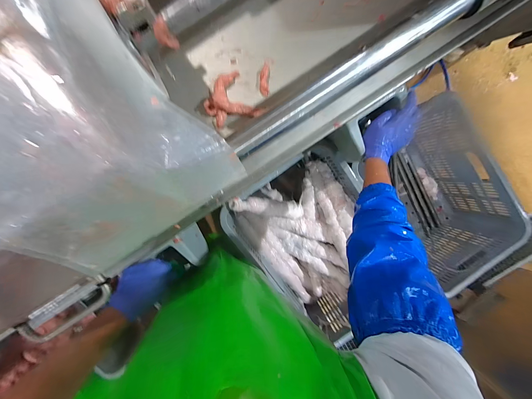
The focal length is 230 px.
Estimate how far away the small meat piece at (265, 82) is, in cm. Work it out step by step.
Opposite edges: (265, 62), (264, 97)
Actual span ≈ 6.5 cm
Span in the image = √((265 − 264)² + (97 − 62)²) = 35 px
Depth = focal length × actual span / span in the image = 230 × 6.5 / 35 = 42.7 cm
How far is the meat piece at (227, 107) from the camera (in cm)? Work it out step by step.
Opposite edges: (203, 108), (265, 108)
Actual span ≈ 11.2 cm
Span in the image = 265 − 203 = 62 px
Depth = focal length × actual span / span in the image = 230 × 11.2 / 62 = 41.5 cm
